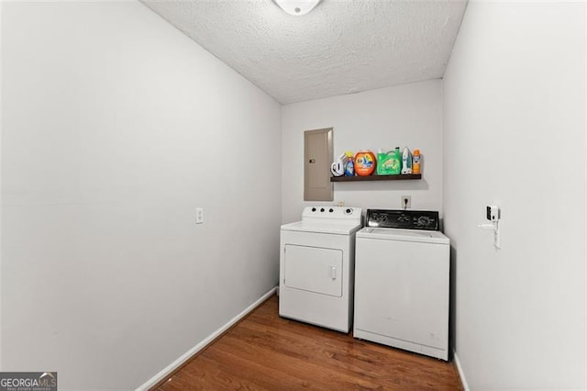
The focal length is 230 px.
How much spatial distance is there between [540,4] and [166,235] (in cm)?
200

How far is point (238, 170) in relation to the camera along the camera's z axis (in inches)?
88.0

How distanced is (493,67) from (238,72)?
1978mm

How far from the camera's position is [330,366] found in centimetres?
166

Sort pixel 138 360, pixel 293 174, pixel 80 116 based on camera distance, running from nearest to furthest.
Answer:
pixel 80 116, pixel 138 360, pixel 293 174

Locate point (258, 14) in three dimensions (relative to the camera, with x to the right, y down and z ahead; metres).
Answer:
(-0.23, -1.16, 1.47)

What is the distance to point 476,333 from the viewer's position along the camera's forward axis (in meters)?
1.24

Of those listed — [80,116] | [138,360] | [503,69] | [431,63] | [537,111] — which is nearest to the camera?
[537,111]

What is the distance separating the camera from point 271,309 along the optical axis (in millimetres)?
2463

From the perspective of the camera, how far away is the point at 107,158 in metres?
1.25

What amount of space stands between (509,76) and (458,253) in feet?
4.11

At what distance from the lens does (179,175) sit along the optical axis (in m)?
1.65

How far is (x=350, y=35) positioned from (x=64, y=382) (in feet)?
8.57

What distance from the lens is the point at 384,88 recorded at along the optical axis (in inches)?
99.3

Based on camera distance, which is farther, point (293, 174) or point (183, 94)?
point (293, 174)

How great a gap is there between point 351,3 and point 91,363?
97.1 inches

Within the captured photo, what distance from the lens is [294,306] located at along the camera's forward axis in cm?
223

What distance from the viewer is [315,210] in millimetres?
2648

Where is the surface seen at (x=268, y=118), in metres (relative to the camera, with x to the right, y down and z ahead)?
(-0.30, -0.92, 2.75)

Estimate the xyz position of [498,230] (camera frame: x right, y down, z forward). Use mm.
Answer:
(853, 147, 951)

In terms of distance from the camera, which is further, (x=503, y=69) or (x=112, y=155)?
(x=112, y=155)

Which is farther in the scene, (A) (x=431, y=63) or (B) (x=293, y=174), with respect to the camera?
(B) (x=293, y=174)

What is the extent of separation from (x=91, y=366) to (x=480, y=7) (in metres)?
2.69
